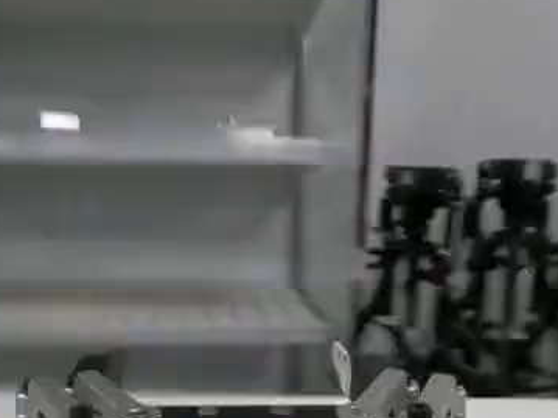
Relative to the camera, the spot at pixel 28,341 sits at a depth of 0.92 metres.
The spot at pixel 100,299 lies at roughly 1.14 metres from the camera.
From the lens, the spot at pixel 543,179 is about 1.34 metres away.
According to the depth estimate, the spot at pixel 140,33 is 1.33 metres from the camera.
